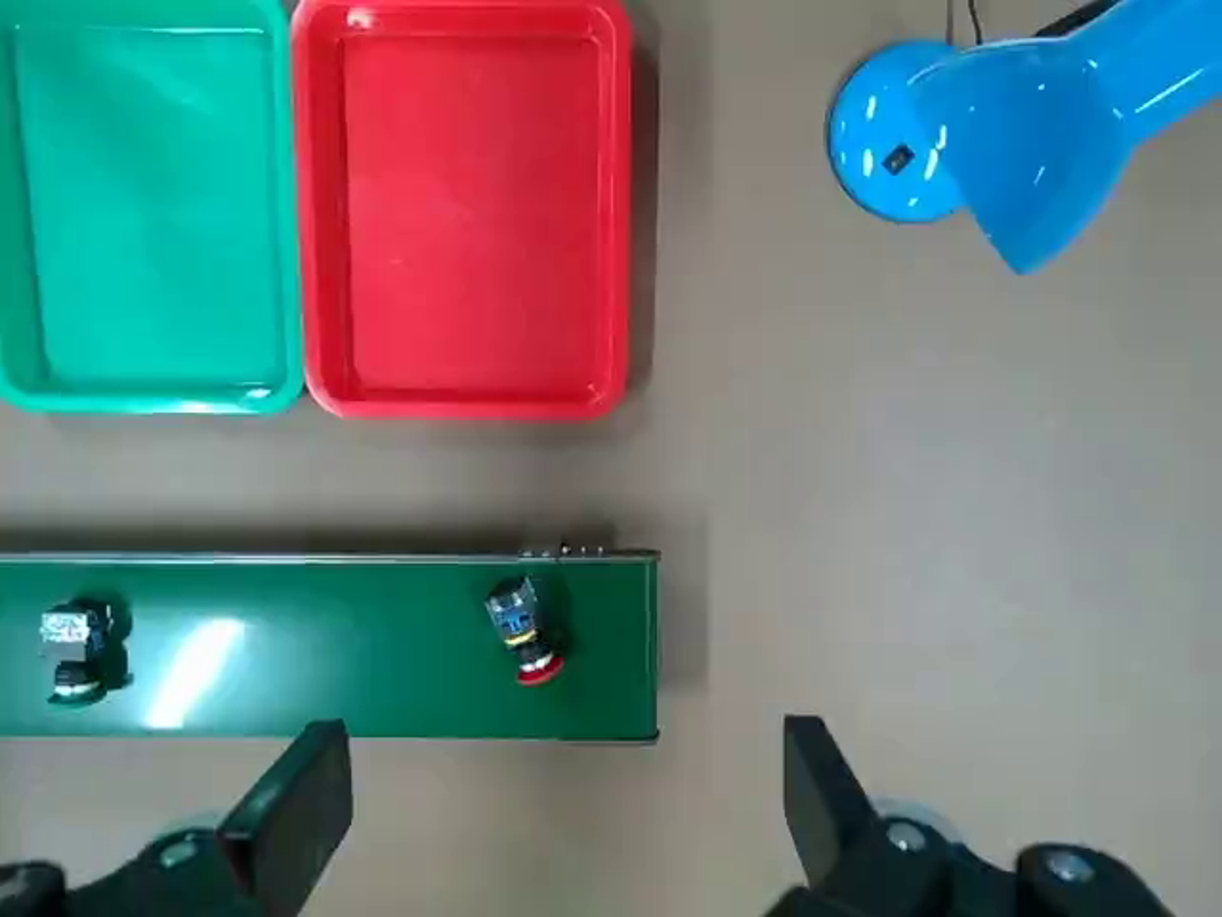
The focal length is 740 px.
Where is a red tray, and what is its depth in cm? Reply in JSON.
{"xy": [464, 125], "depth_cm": 60.0}
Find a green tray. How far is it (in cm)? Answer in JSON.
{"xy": [243, 644], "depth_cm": 59.6}
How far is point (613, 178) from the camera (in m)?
0.58
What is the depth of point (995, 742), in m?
0.68
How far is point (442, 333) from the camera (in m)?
0.62
